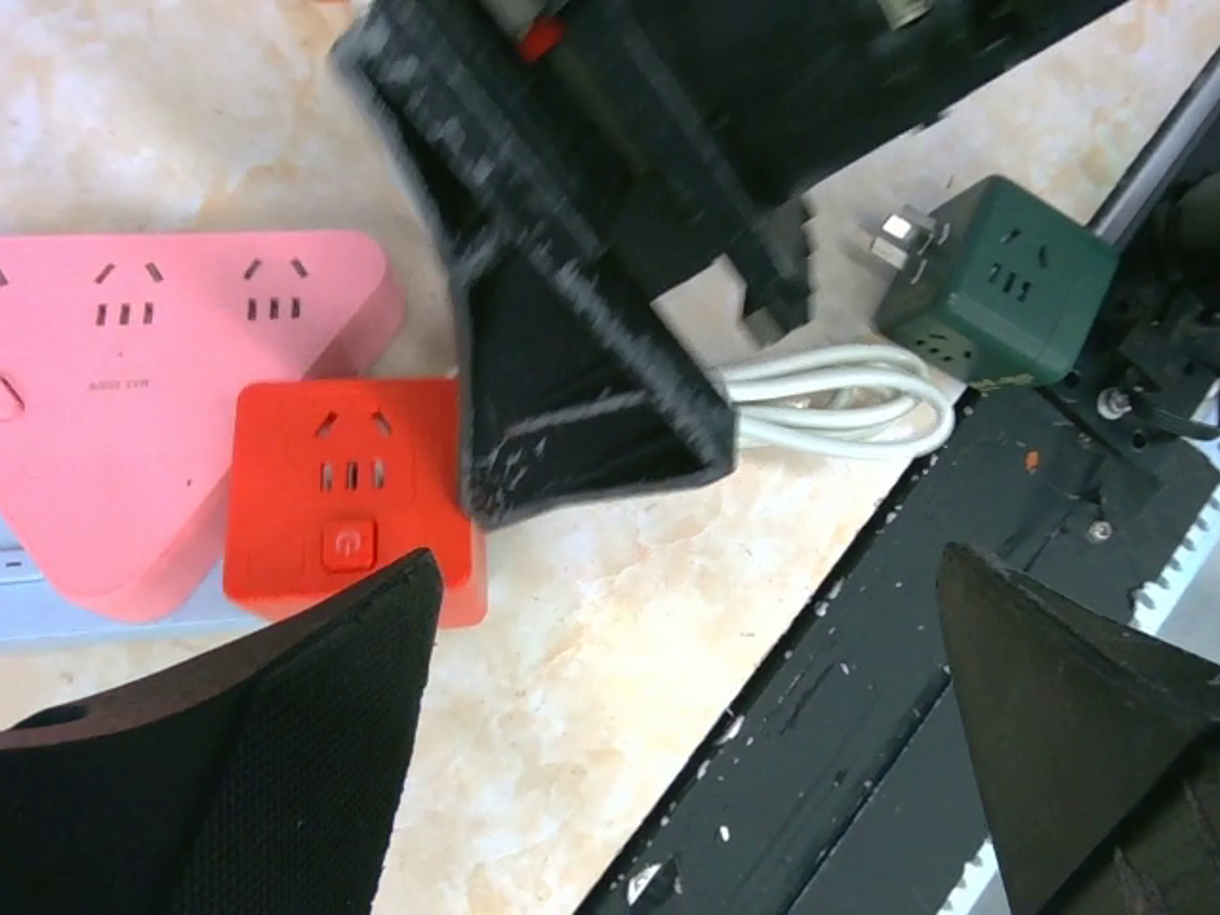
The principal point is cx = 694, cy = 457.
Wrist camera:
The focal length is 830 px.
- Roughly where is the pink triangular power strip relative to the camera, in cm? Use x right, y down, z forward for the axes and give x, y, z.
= (-18.3, -3.3, 24.2)
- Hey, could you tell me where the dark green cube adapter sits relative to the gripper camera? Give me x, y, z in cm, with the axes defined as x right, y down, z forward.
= (10.2, -5.2, 28.1)
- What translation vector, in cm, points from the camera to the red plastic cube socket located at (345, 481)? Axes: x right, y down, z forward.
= (-9.1, 0.6, 21.5)
